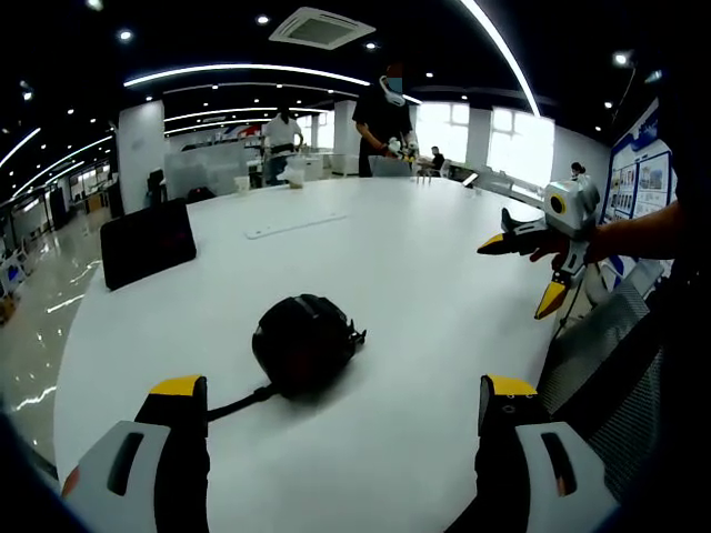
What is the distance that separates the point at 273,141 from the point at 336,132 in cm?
376.4

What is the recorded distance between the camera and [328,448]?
6.34 inches

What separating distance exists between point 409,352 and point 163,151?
17.083 ft

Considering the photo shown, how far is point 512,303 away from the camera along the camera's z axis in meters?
0.339

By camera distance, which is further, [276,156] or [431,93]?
[431,93]

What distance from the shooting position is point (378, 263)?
441 mm

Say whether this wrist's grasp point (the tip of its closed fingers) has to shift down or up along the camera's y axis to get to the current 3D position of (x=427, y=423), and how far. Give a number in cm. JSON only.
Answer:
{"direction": "down", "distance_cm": 8.7}

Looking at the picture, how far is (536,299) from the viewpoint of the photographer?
348 millimetres

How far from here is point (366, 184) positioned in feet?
3.967

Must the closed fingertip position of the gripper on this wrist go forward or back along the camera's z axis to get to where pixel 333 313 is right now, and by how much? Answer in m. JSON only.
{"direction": "forward", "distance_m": 0.079}

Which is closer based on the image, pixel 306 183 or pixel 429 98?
pixel 306 183

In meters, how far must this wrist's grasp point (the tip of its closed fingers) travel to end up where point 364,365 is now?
0.136

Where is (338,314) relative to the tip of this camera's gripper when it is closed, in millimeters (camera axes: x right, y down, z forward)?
(-13, -20, 84)

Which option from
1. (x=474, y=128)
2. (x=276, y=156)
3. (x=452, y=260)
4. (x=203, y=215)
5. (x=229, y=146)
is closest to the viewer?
(x=452, y=260)

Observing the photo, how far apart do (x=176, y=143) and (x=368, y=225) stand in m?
6.037

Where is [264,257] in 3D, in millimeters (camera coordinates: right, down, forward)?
(-166, -26, 445)

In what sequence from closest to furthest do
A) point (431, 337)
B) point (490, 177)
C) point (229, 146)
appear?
1. point (431, 337)
2. point (229, 146)
3. point (490, 177)

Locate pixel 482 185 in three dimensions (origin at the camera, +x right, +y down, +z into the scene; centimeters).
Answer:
(147.2, -92.9, 216.4)

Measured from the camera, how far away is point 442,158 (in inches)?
168.52

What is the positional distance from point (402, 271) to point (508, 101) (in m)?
5.383

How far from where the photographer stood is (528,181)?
3.439 metres

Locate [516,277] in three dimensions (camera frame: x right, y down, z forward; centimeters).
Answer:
(36.8, 1.5, 42.3)

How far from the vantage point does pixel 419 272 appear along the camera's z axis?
41.9 centimetres

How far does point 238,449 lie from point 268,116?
705.6cm

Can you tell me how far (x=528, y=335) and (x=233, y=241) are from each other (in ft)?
2.025

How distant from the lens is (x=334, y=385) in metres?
0.219
